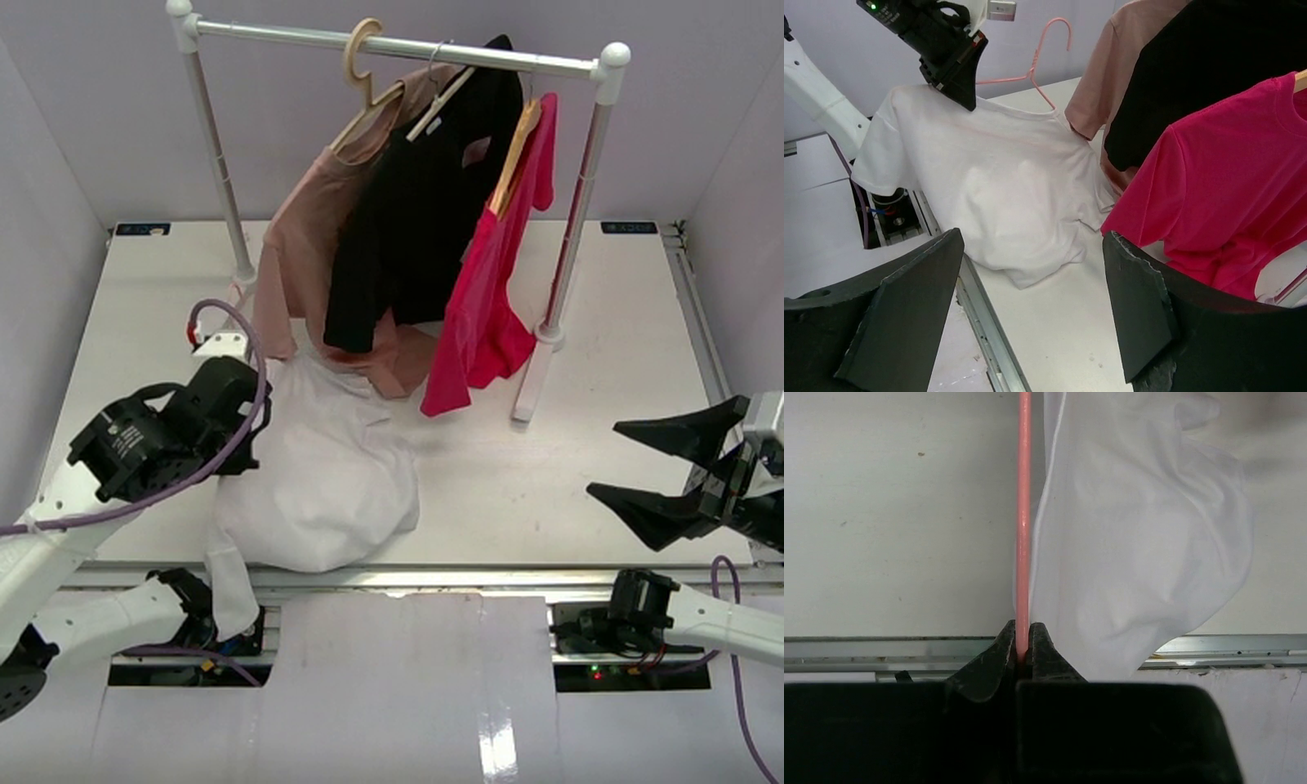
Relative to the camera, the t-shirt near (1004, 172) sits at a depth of 61.0 cm.
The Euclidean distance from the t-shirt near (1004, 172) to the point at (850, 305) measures 55.3 cm.
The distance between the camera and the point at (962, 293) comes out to 54.5 cm.
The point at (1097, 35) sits 103.3 cm from the camera.
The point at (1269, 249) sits 57.5 cm from the camera.
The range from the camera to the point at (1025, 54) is 95.7 cm.
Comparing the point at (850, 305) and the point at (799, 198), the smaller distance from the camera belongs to the point at (850, 305).
